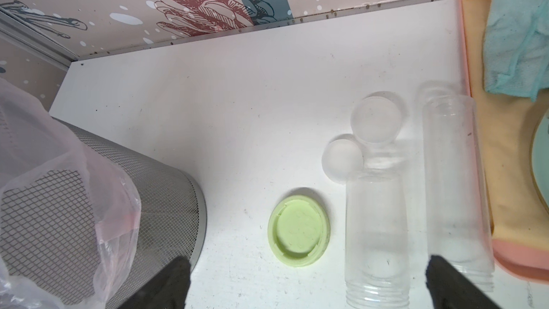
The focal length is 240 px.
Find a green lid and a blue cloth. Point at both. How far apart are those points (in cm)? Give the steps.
Green lid: at (299, 229), depth ≈ 31.0 cm
Blue cloth: at (548, 9), depth ≈ 30.2 cm
Difference across the image ≈ 40.9 cm
Depth difference = 31.0 − 30.2 = 0.8 cm
Straight-line distance = √(difference across the image² + depth difference²) = √(40.9² + 0.8²) = 40.9 cm
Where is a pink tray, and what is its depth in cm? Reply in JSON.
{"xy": [529, 263], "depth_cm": 23.9}
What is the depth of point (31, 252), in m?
0.15
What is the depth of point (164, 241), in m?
0.28
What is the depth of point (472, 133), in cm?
28.7
